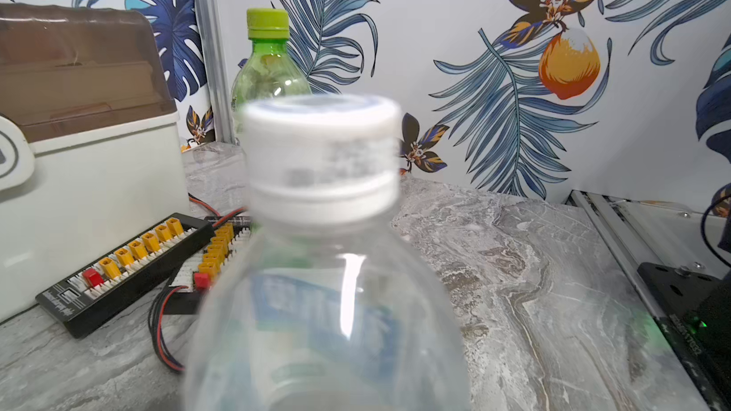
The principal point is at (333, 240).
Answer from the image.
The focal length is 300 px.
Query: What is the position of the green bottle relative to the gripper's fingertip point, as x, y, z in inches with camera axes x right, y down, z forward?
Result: (-1.7, -6.1, 4.9)
